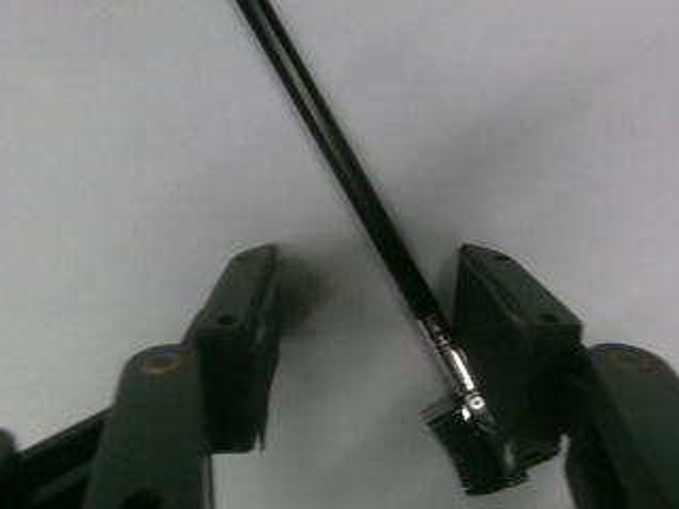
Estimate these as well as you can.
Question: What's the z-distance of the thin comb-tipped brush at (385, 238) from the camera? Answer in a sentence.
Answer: The thin comb-tipped brush at (385, 238) is at a depth of 10.2 cm.

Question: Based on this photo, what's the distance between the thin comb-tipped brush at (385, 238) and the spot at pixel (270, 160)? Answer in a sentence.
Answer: In the real scene, the thin comb-tipped brush at (385, 238) and the spot at pixel (270, 160) are separated by 3.0 cm, point to point.

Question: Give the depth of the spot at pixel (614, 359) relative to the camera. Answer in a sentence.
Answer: The spot at pixel (614, 359) has a depth from the camera of 6.4 cm.

